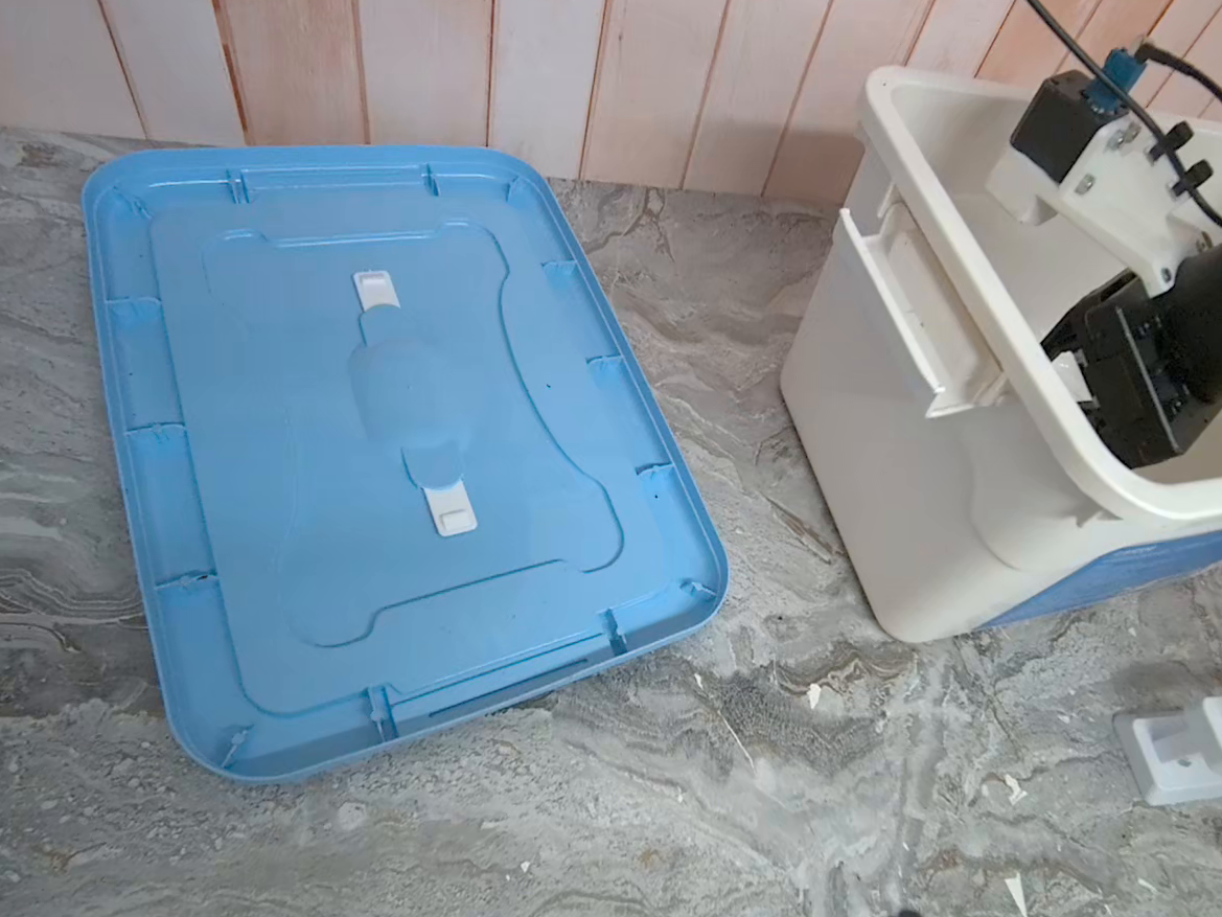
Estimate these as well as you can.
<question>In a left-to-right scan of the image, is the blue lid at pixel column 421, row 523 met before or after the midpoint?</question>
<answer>before</answer>
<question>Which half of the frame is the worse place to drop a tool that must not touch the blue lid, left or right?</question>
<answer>left</answer>
